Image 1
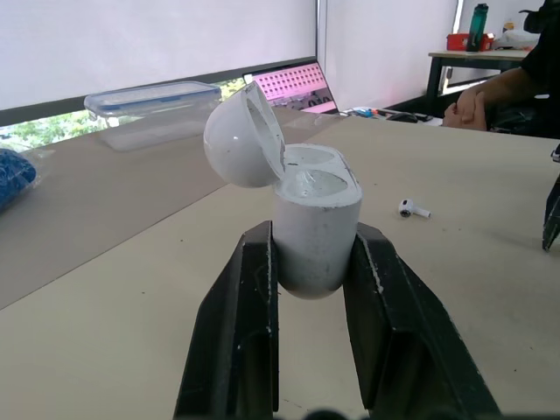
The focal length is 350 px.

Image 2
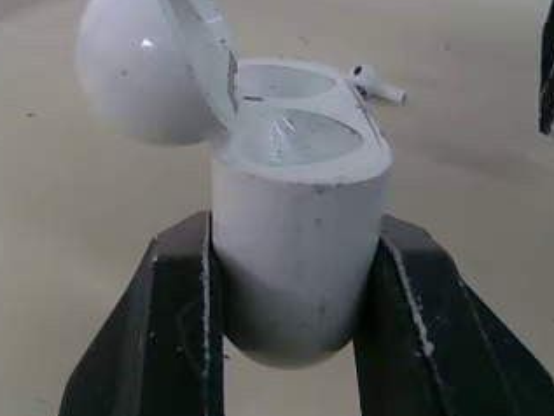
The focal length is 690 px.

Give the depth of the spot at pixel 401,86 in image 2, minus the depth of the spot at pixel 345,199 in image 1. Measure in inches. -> 10.3
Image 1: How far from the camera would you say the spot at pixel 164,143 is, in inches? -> 21.5
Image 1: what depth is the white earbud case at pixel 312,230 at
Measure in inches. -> 2.9
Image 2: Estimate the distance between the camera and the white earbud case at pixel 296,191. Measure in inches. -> 2.8
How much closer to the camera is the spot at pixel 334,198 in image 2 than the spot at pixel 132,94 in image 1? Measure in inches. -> 19.0
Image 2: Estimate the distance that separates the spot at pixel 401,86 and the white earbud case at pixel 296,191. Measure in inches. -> 11.0
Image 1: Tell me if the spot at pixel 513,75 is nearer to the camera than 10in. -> no
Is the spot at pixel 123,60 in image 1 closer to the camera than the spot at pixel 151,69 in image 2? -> no
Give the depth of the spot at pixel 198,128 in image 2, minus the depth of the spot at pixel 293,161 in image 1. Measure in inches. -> -0.9
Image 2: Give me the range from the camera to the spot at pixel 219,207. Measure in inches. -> 3.1
